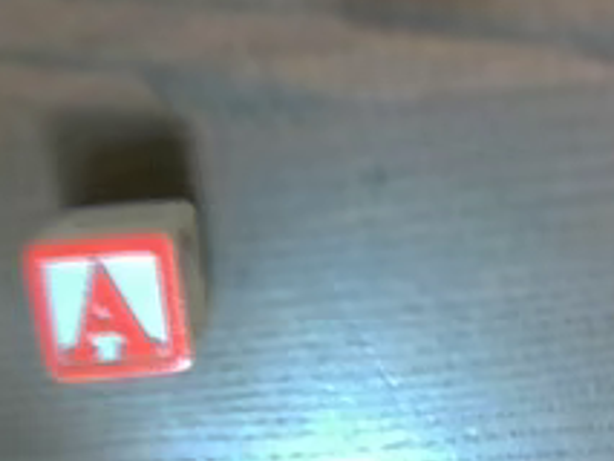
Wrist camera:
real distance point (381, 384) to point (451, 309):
2.4 centimeters.
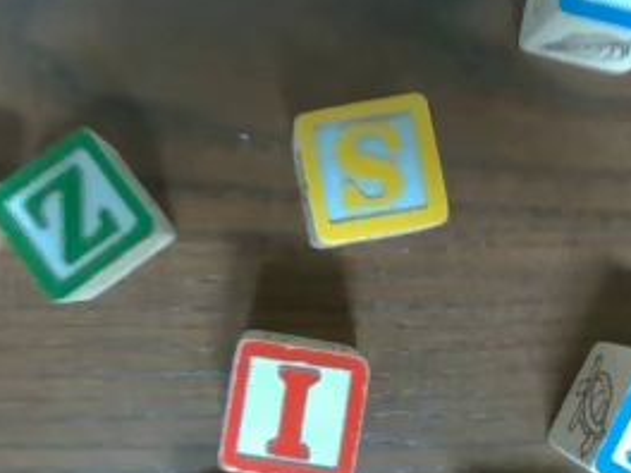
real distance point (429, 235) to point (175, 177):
6.8 centimeters.
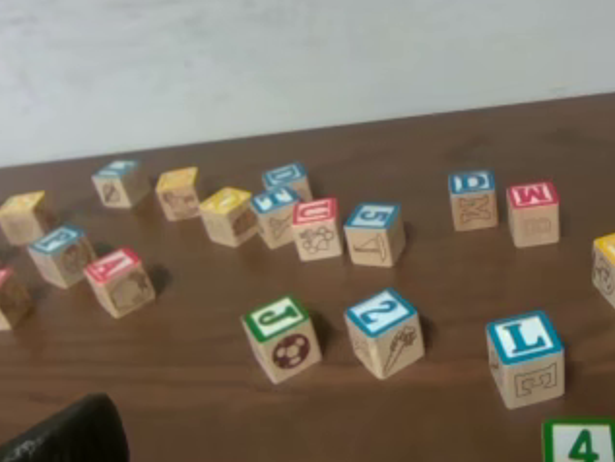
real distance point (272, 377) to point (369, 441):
7.0 centimeters.
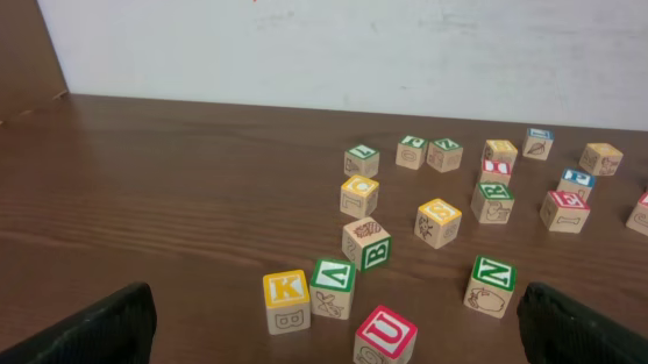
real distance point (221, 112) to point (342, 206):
31.7 centimeters.
